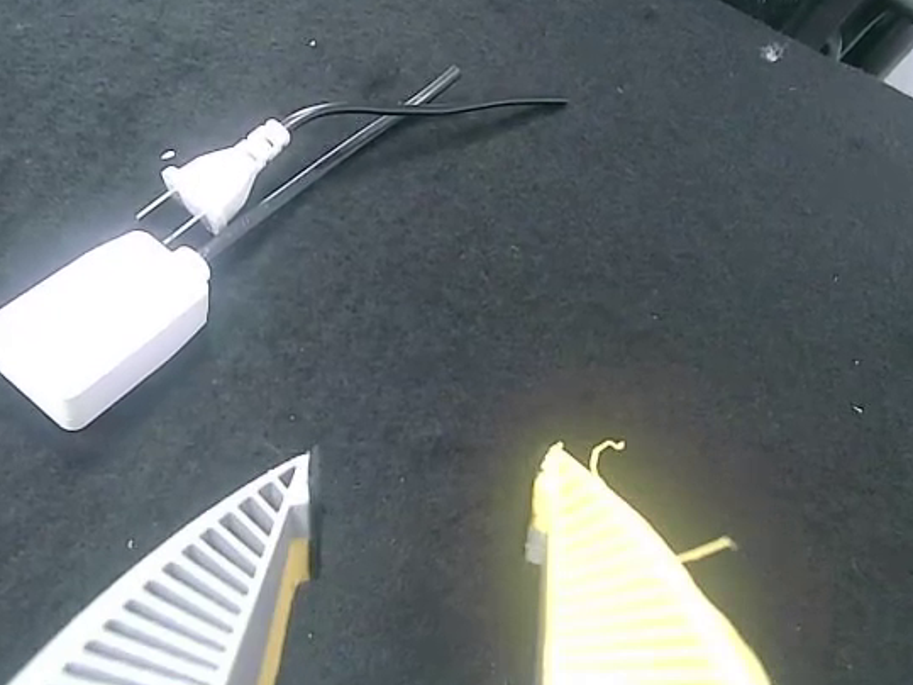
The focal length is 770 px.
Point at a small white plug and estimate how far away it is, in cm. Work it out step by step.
Position in the image: (212, 187)
Opposite edges: (212, 152), (239, 209)
Span in pixels = √((239 - 212)² + (209 - 152)²) = 63 px
Physical span ≈ 1.9 cm
Distance = focal length · physical span / span in pixels = 770 · 1.9 / 63 = 23.2 cm
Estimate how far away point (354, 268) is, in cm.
24.5
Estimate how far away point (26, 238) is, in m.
0.224
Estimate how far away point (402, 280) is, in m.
0.247
